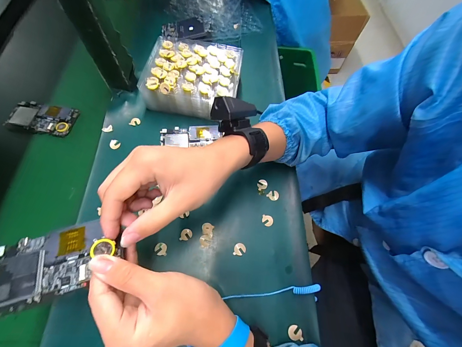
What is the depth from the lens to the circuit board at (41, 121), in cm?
42.4
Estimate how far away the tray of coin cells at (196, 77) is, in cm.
42.9
